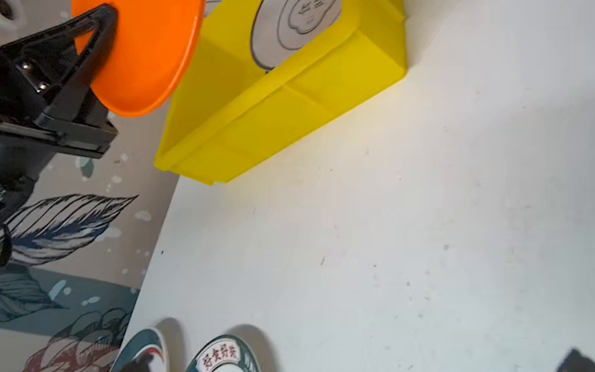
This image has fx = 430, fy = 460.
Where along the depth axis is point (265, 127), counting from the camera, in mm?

494 mm

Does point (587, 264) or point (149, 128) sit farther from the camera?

Point (149, 128)

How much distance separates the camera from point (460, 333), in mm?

283 mm

